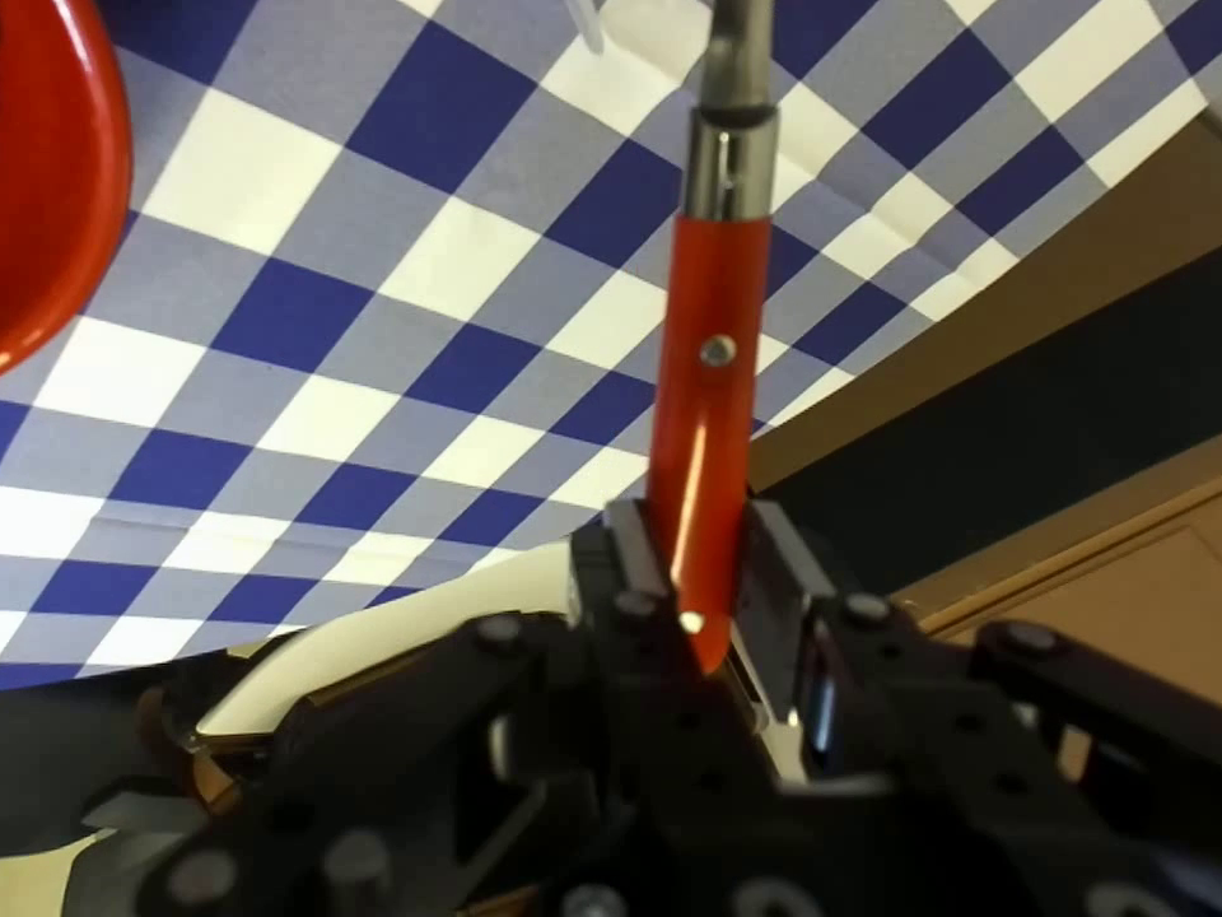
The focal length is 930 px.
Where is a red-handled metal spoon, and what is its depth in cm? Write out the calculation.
Pixel: (716, 306)
Opposite edges: (663, 328), (759, 338)
Apparent size = √((759 - 663)² + (338 - 328)²) = 97 px
Physical size ≈ 1.5 cm
Depth = focal length × physical size / apparent size = 930 × 1.5 / 97 = 14.4 cm
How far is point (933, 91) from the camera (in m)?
0.321
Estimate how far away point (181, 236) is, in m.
0.271
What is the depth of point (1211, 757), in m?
0.100
